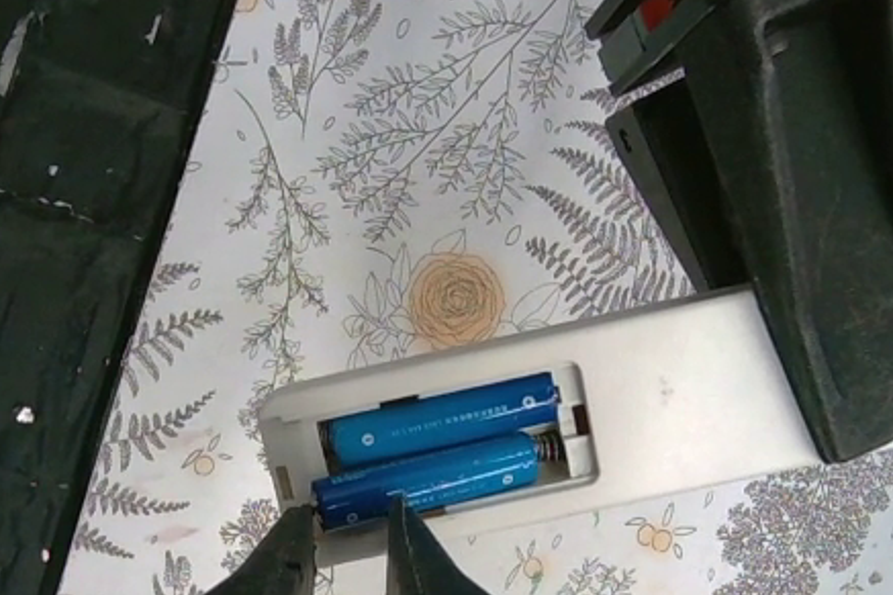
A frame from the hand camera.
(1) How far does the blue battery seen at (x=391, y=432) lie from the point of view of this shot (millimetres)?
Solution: Approximately 151mm
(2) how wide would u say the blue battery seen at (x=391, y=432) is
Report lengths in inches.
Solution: Approximately 0.4in
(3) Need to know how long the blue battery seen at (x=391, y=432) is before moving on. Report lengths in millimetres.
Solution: Approximately 45mm
